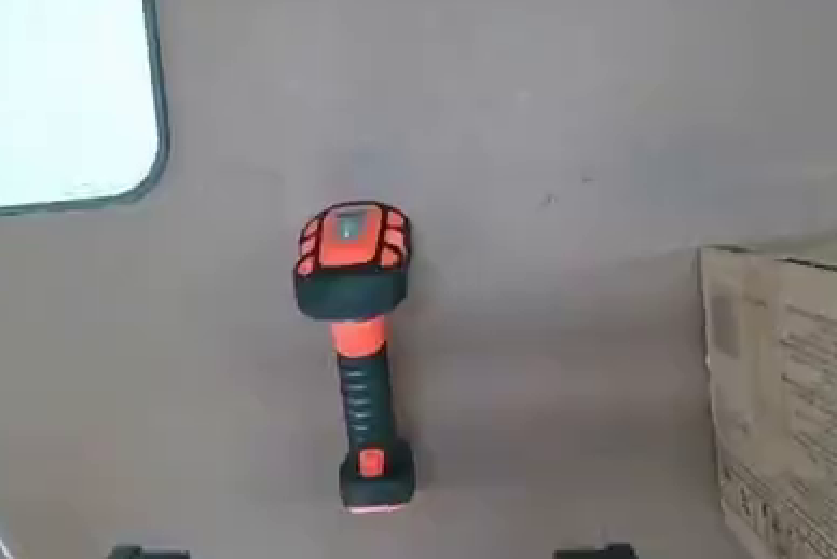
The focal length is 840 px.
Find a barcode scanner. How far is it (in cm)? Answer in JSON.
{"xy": [359, 242], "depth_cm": 49.6}
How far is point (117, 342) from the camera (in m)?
0.593
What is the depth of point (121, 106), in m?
0.570
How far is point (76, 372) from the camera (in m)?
0.597
